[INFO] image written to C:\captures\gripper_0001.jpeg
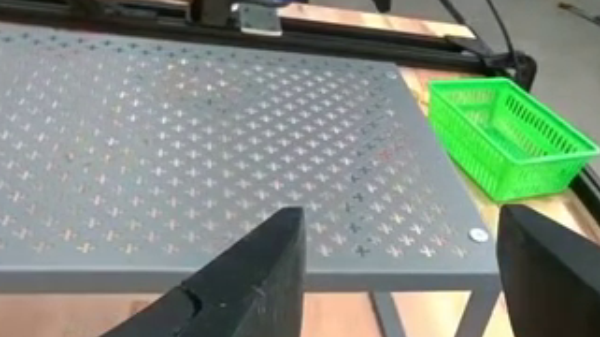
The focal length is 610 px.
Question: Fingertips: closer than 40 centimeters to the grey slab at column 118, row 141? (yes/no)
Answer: Yes

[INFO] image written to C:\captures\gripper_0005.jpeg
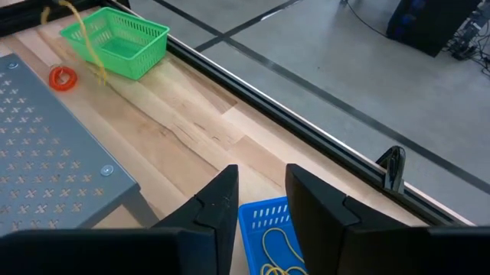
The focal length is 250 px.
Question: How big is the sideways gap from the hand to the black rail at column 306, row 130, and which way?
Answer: The off-center distance of the black rail at column 306, row 130 from the gripper centerline is 8.7 centimeters right.

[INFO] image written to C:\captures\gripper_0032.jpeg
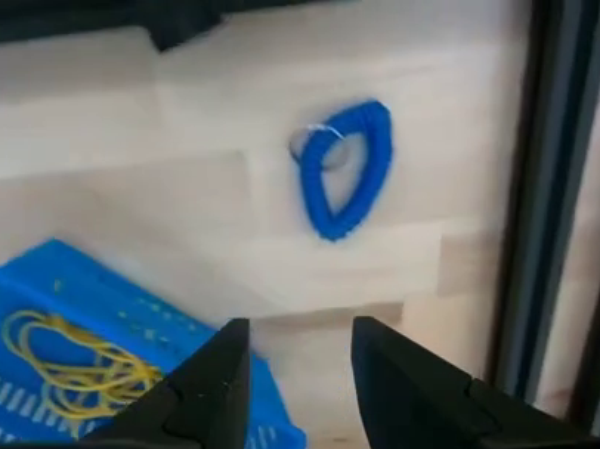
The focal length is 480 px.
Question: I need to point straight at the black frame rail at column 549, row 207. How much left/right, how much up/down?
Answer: The gripper is lined up with the black frame rail at column 549, row 207 once it moves 11.1 centimeters right and 0.6 centimeters up.

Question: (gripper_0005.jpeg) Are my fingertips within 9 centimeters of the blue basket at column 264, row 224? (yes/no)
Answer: No

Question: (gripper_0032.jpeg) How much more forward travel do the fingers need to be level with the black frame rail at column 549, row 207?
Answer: The black frame rail at column 549, row 207 lies ahead of the gripper tips, along the gripper axis, by 10.5 centimeters.

